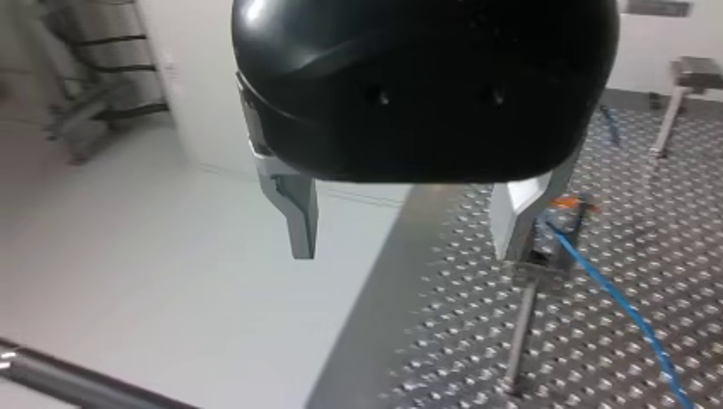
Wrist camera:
Can you tell how far pixel (x=14, y=94) is from the camera? [metres] Round it. Tell me briefly.
The camera is 2.2 m from pixel (x=14, y=94).
Can you tell how far pixel (x=28, y=283) is from the camera? [metres] Round it. Tell me briefly.
The camera is 1.4 m from pixel (x=28, y=283).
Can you tell how far pixel (x=21, y=188) is from the camera? [metres] Round it. Tell me briefly.
The camera is 1.8 m from pixel (x=21, y=188).
